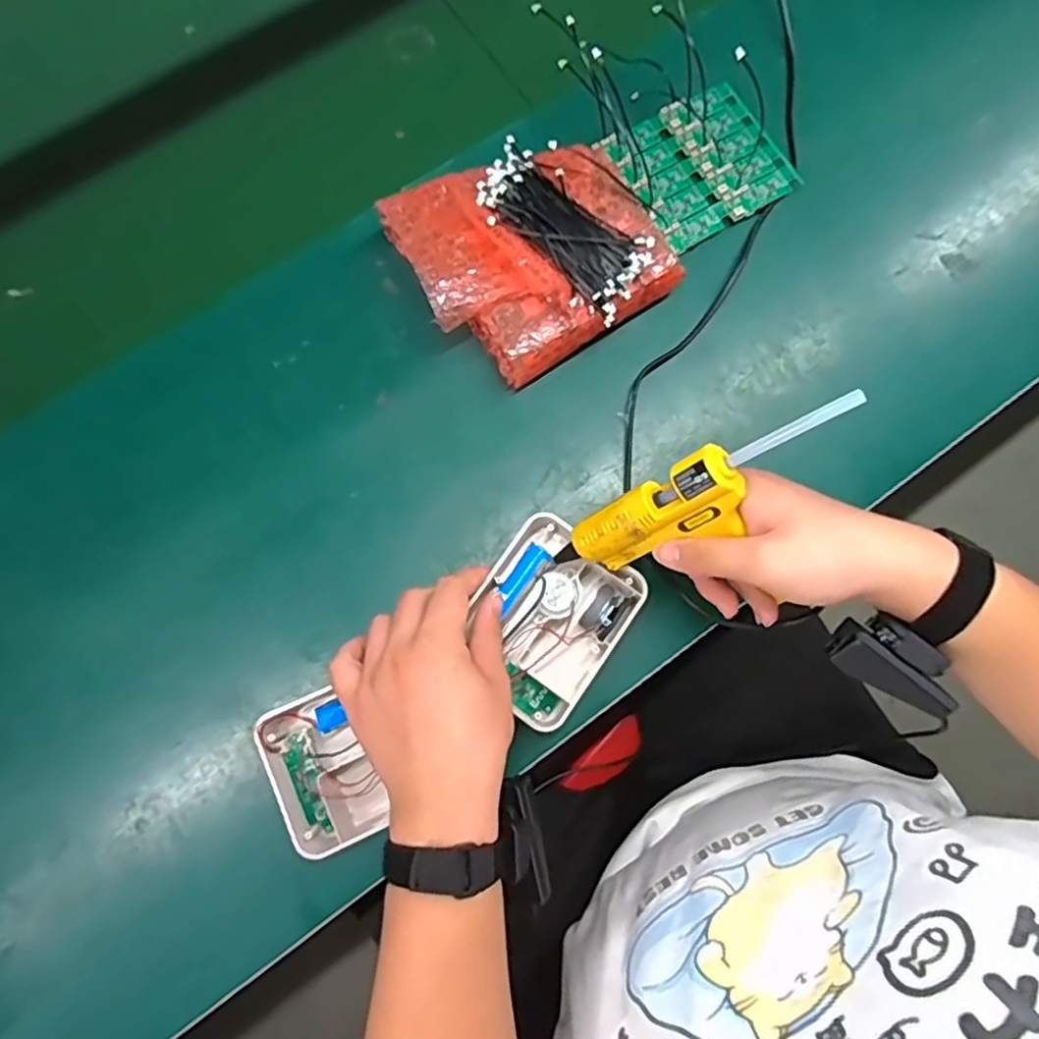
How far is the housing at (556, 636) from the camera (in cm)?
46.5
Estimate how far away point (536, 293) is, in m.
0.487
